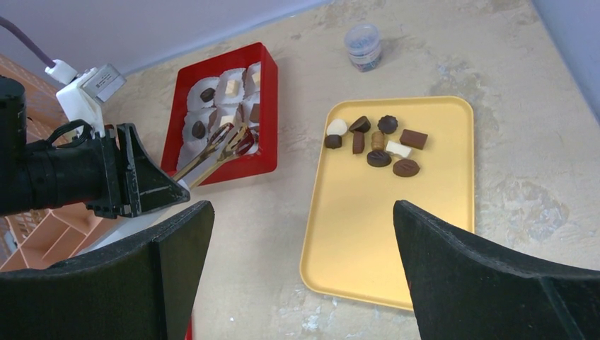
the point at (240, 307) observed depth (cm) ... 45.6
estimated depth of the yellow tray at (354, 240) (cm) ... 43.4
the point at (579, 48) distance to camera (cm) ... 41.6
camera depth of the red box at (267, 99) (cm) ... 53.9
